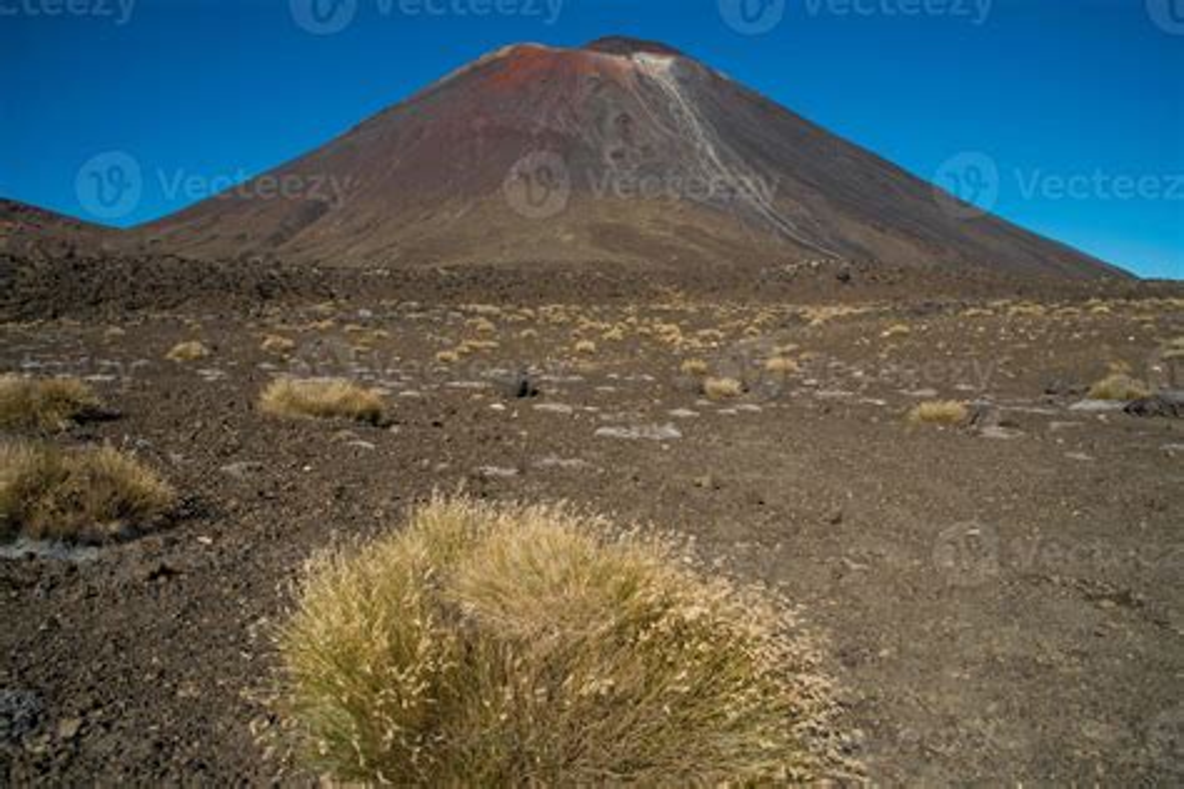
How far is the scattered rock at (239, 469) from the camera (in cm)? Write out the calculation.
Opposite edges: (220, 470), (262, 470)
Physical size ≈ 33.4 cm
Size in the image = 262 − 220 = 42 px
Focal length ≈ 820 px
Distance from the camera = focal length × physical size / size in the image = 820 × 33.4 / 42 = 652.1 cm
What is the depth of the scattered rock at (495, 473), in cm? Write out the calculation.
Opposite edges: (477, 470), (518, 473)
Physical size ≈ 36.0 cm
Size in the image = √((518 − 477)² + (473 − 470)²) = 41 px
Distance from the camera = focal length × physical size / size in the image = 820 × 36.0 / 41 = 720.0 cm
